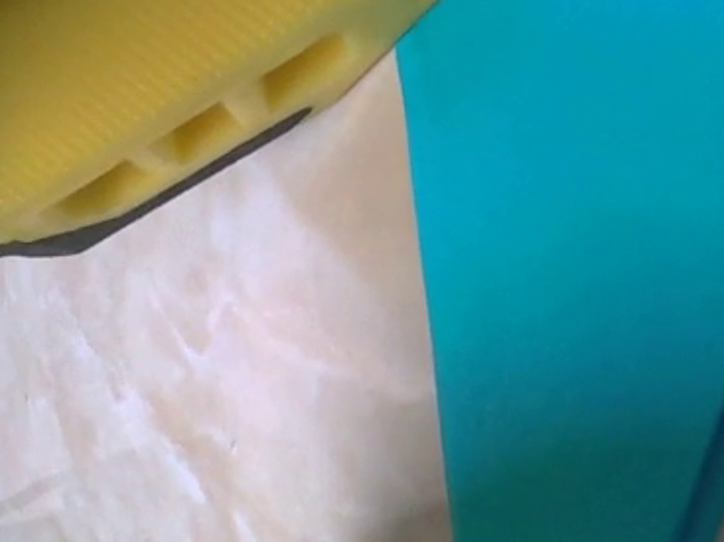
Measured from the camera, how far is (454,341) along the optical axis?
0.267ft

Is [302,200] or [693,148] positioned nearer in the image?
[693,148]

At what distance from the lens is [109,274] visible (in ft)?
0.492

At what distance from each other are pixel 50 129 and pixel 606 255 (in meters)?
0.050

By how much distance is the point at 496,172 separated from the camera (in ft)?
0.250

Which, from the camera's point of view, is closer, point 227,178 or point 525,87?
point 525,87

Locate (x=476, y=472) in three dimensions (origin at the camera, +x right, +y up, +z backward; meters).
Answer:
(0.012, -0.021, -0.080)

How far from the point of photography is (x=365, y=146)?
3.56 inches

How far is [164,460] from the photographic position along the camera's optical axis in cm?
13.7

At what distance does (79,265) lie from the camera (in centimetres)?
16.2

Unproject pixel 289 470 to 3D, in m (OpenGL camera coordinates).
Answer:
(-0.010, -0.028, -0.107)

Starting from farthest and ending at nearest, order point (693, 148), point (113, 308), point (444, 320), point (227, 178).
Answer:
point (113, 308), point (227, 178), point (444, 320), point (693, 148)

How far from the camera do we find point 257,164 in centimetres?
10.8

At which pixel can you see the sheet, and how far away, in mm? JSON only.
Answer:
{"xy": [608, 239], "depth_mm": 68}

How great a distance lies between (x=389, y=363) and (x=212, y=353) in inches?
1.63

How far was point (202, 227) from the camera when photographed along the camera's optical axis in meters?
0.120
